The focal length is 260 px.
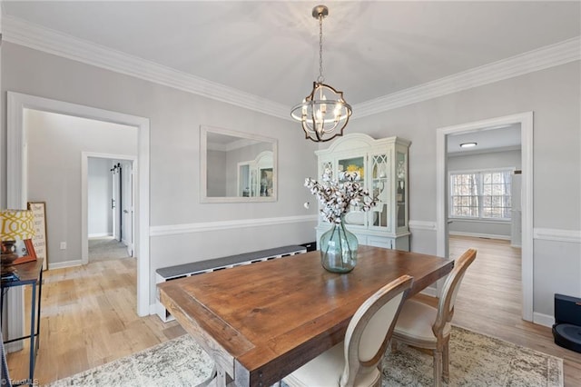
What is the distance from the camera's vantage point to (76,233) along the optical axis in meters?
4.61

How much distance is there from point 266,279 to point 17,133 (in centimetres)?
241

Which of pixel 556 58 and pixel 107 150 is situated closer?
pixel 556 58

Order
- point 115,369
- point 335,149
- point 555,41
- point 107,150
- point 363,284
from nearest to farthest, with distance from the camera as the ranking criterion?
point 363,284 → point 115,369 → point 555,41 → point 335,149 → point 107,150

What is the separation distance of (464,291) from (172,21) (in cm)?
451

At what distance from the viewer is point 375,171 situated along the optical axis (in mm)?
3494

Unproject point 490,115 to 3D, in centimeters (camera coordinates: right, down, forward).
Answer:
(224, -87, 288)

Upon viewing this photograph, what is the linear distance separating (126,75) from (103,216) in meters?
6.76

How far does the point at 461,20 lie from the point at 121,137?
5651 millimetres

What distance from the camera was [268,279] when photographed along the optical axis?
159 cm

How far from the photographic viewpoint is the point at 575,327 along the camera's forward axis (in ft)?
7.30

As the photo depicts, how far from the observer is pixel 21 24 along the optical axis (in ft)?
6.88

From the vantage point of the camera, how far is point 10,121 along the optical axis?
2092mm

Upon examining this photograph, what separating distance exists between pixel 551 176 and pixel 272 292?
2956mm

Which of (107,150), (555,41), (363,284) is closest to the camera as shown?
(363,284)

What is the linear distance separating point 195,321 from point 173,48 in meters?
2.49

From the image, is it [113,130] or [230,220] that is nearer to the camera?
[230,220]

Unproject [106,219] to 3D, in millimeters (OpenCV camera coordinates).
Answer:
(-5578, 785, 7820)

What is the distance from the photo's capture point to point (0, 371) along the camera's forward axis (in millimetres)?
1288

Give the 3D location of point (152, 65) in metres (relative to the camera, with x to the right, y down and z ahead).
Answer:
(-1.48, -1.37, 2.77)

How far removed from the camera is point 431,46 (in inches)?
96.0

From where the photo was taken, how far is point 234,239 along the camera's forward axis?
351 cm
